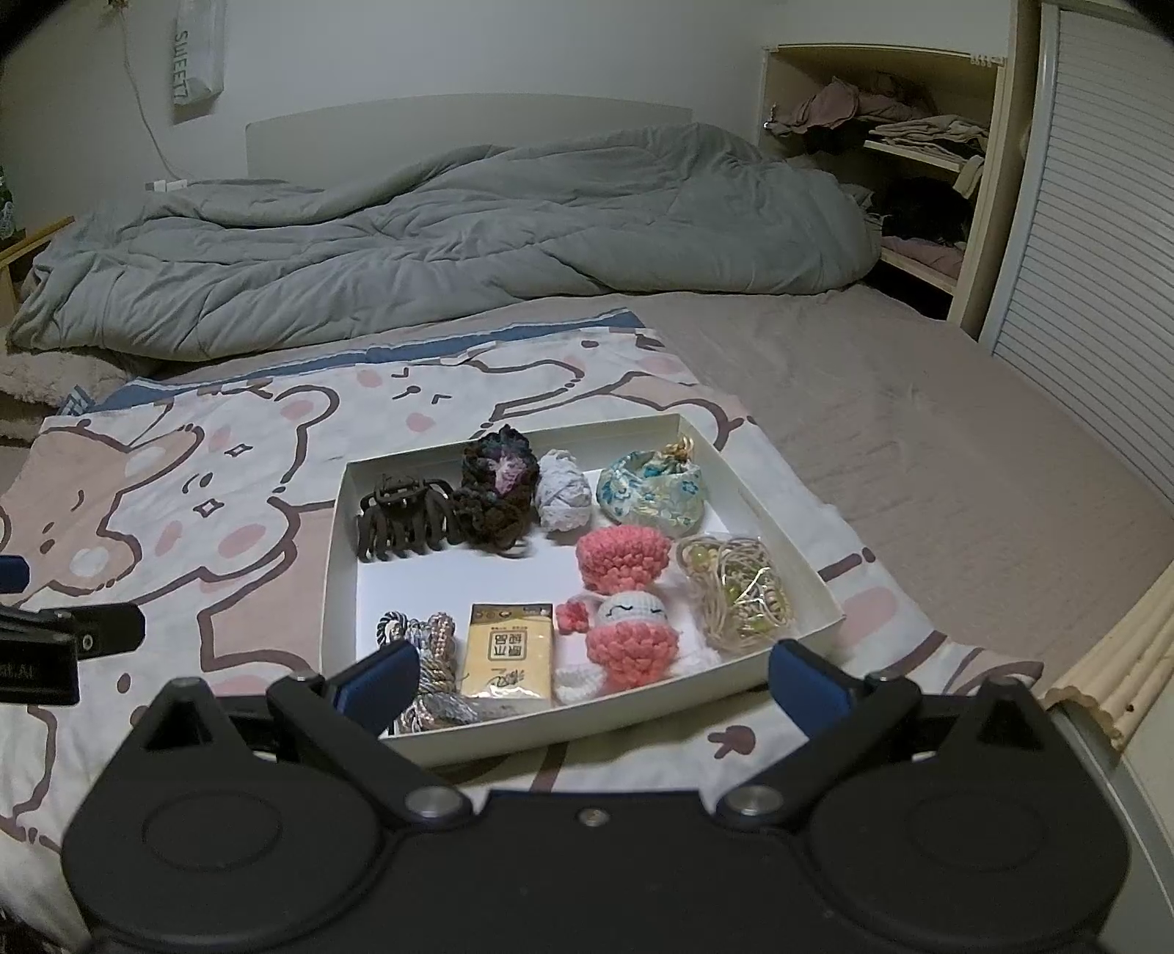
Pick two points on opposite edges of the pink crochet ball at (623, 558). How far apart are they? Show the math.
True span ≈ 5.8 cm
Endpoints: (578, 566), (668, 551)
Apparent span = √((668 - 578)² + (566 - 551)²) = 91 px
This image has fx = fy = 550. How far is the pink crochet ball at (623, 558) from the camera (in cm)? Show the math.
Distance from the camera = focal length · true span / apparent span = 550 · 5.8 / 91 = 35.1 cm
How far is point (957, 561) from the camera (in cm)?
44.0
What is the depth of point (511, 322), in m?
0.818
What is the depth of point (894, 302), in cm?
100.3
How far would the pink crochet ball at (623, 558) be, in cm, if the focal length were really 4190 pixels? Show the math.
Distance from the camera = focal length · true span / apparent span = 4190 · 5.8 / 91 = 267.1 cm
